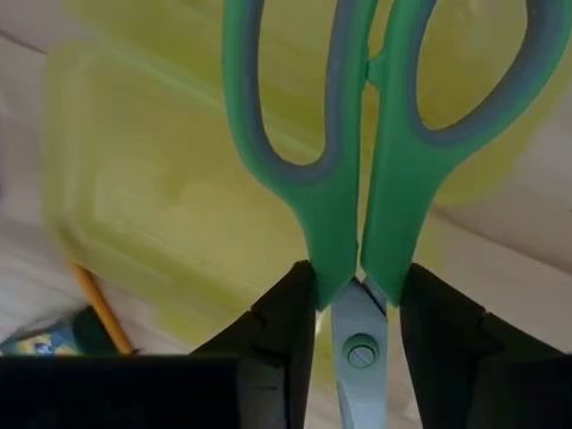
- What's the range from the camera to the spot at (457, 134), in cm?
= 9
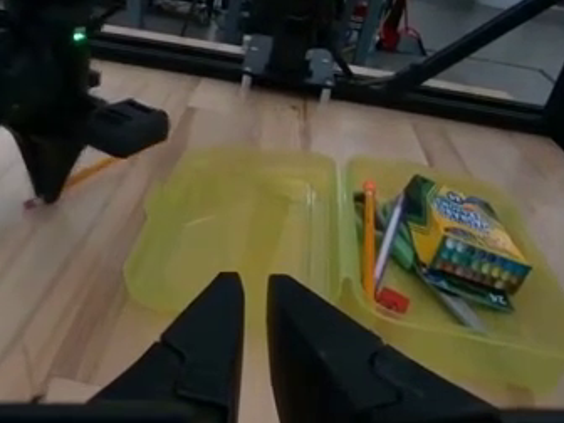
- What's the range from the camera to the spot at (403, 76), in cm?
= 76
